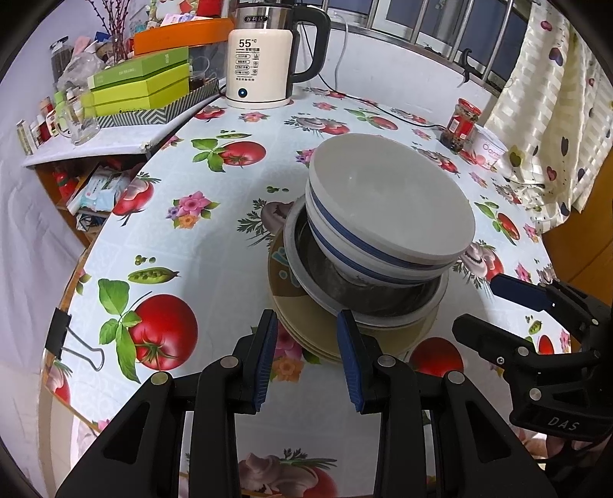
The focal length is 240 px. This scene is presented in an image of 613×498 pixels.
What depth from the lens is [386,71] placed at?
0.529 meters

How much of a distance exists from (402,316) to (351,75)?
74.8cm

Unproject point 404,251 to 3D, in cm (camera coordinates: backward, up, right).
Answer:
(-9.9, 0.3, 4.4)

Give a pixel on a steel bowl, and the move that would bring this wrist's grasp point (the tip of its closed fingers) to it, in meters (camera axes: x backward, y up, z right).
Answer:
(367,299), offset (-0.018, 0.007, 0.041)

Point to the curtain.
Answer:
[543,88]

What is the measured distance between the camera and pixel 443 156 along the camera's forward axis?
41.9 centimetres

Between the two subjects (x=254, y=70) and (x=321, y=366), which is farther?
(x=254, y=70)

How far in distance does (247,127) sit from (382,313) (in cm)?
36.0

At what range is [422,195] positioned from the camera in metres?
0.142

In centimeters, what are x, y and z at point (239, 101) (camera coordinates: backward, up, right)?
(-39.0, 31.6, -13.3)

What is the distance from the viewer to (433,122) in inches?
24.68

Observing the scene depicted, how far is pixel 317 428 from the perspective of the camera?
0.463 ft

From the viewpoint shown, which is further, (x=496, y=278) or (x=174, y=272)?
(x=174, y=272)

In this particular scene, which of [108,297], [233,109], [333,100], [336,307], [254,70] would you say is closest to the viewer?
[336,307]

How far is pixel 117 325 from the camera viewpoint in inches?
6.13

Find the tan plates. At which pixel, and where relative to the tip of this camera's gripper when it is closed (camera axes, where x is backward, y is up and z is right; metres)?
[306,326], offset (-0.024, -0.012, 0.001)

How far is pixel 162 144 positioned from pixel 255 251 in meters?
0.343

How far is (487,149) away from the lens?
1.362ft

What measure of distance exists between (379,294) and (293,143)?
0.914 feet

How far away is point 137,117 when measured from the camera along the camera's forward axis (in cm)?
33.3
